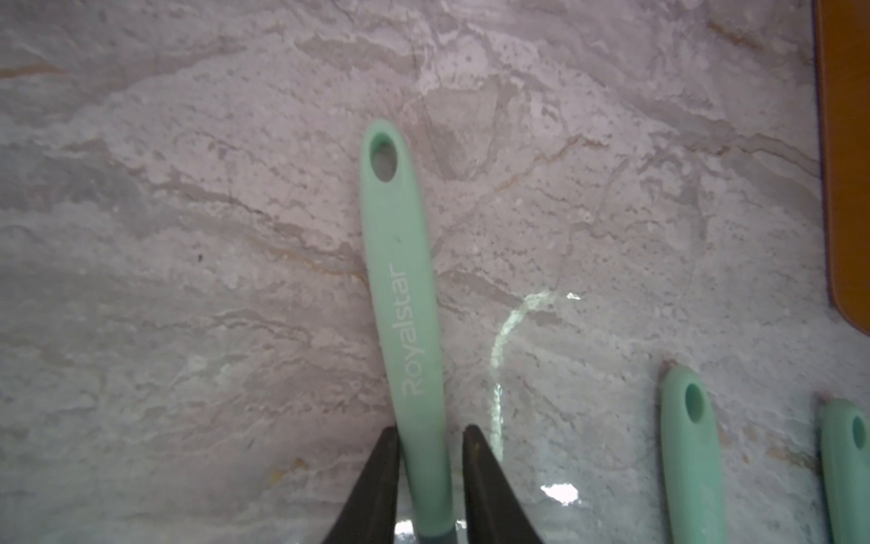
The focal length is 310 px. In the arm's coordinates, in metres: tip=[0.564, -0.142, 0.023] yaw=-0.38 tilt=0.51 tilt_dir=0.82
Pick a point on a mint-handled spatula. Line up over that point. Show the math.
Mint-handled spatula: at (405, 292)
Going straight down, the gripper lands at: (432, 439)
Offset right in the picture ≈ -0.009 m
Offset up in the picture ≈ 0.044 m
Picture right, in the arm's axes = (cos(yaw), sin(yaw)) = (cos(-0.38), sin(-0.38)) = (0.929, -0.371)
Picture up, in the arm's axes = (-sin(yaw), cos(yaw)) = (0.371, 0.929)
Move = offset right × picture right + offset up × picture up = -0.009 × (0.929, -0.371) + 0.044 × (0.371, 0.929) = (0.008, 0.044) m
Goal = tip + move = (0.564, -0.142) + (0.008, 0.044) = (0.572, -0.098) m
Distance to move = √(0.008² + 0.044²) = 0.045 m
Lined up before moving (within 0.02 m)? 0.045 ≥ 0.02, so no
